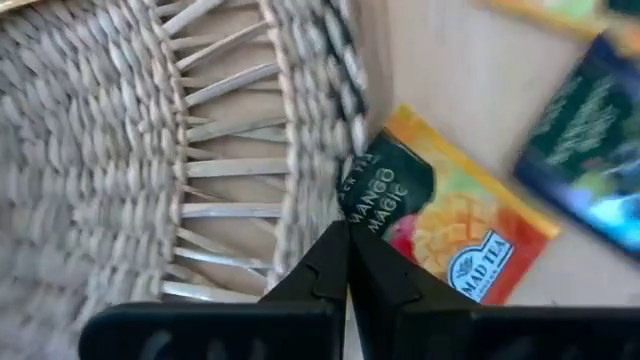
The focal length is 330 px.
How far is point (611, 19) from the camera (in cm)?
12.2
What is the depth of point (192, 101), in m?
0.115
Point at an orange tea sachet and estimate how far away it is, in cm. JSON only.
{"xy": [430, 201], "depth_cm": 11.4}
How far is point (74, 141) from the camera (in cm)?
11.3
